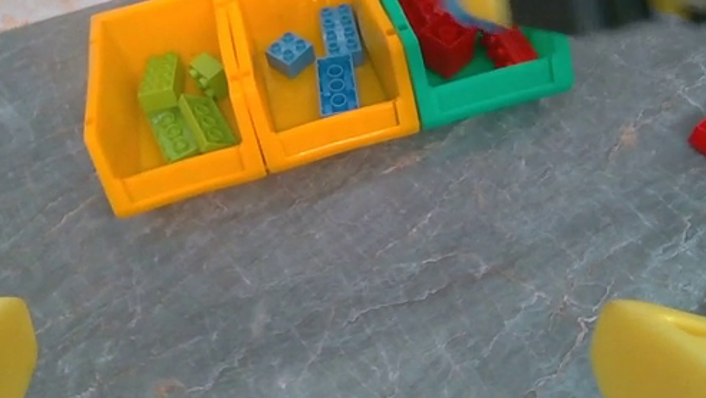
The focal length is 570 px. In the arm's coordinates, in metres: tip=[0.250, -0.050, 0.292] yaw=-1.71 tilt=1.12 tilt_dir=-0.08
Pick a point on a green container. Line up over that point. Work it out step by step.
Green container: at (491, 91)
Where the gripper would land: below the picture
Error right in the picture ≈ 0.101 m
Error up in the picture ≈ 0.246 m
Picture right, in the arm's axes = (cos(yaw), sin(yaw)) = (cos(-1.71), sin(-1.71)) = (-0.139, -0.990)
Picture up, in the arm's axes = (-sin(yaw), cos(yaw)) = (0.990, -0.139)
Move = error right × picture right + error up × picture up = 0.101 × (-0.139, -0.990) + 0.246 × (0.990, -0.139) = (0.230, -0.134) m
Goal = tip + move = (0.250, -0.050) + (0.230, -0.134) = (0.480, -0.184) m
Length of the move = √(0.230² + (-0.134)²) = 0.266 m
Lined up already (within 0.02 m)? 0.266 ≥ 0.02, so no
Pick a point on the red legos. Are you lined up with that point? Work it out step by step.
Red legos: at (441, 29)
Where the gripper would land: below the picture
Error right in the picture ≈ 0.073 m
Error up in the picture ≈ 0.315 m
Picture right, in the arm's axes = (cos(yaw), sin(yaw)) = (cos(-1.71), sin(-1.71)) = (-0.139, -0.990)
Picture up, in the arm's axes = (-sin(yaw), cos(yaw)) = (0.990, -0.139)
Move = error right × picture right + error up × picture up = 0.073 × (-0.139, -0.990) + 0.315 × (0.990, -0.139) = (0.302, -0.116) m
Goal = tip + move = (0.250, -0.050) + (0.302, -0.116) = (0.552, -0.166) m
Length of the move = √(0.302² + (-0.116)²) = 0.324 m
Lined up (within 0.02 m)? 0.324 ≥ 0.02, so no
